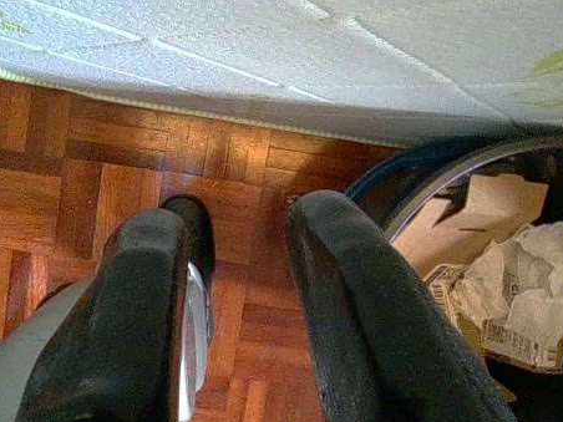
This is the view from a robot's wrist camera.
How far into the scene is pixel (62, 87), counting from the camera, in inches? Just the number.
24.0
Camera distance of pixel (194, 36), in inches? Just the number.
9.4
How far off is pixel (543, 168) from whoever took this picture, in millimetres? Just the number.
461
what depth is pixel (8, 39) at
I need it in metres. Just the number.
0.308
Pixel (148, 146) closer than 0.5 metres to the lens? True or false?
false
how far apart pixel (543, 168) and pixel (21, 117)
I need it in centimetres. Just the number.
58.9
